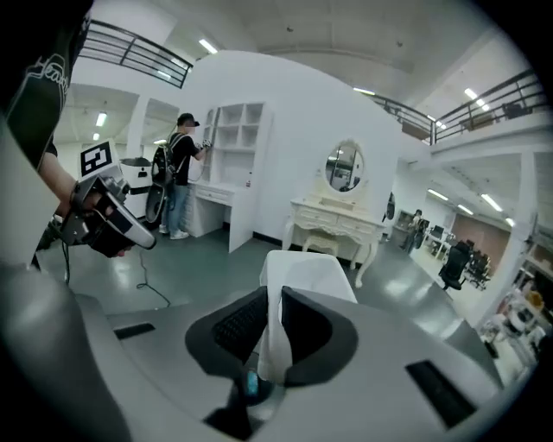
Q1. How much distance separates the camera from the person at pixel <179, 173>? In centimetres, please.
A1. About 125.7 cm

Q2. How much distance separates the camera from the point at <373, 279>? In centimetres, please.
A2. About 143.8 cm

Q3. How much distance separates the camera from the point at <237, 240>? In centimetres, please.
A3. About 163.1 cm

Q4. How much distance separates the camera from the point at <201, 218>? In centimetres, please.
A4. About 171.5 cm

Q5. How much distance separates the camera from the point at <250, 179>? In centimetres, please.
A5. About 159.8 cm

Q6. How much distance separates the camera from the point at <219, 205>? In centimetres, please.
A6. About 198.8 cm

